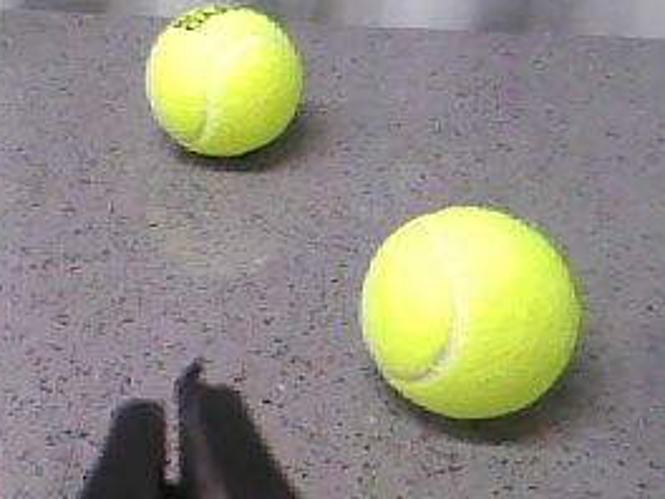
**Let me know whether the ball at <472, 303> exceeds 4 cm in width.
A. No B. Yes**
B.

